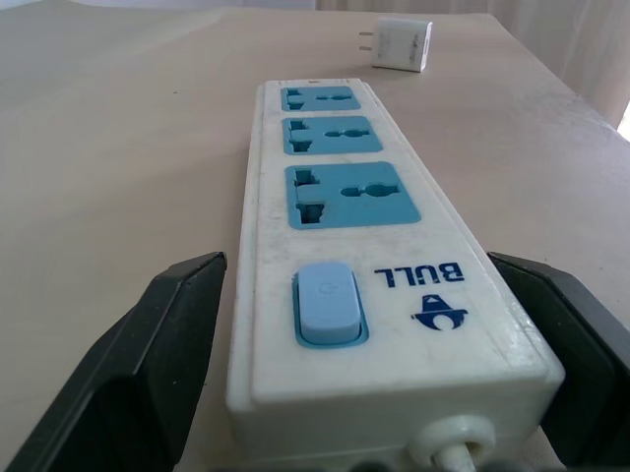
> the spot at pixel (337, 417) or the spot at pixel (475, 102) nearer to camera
That's the spot at pixel (337, 417).
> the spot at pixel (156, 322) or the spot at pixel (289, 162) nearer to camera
That's the spot at pixel (156, 322).
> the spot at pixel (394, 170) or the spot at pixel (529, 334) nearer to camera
That's the spot at pixel (529, 334).
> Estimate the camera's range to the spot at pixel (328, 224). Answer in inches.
It's about 3.8 inches away.
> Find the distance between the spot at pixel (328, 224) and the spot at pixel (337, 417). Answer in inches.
Straight line: 1.8 inches.
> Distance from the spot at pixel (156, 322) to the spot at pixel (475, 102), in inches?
I'd say 10.6 inches.
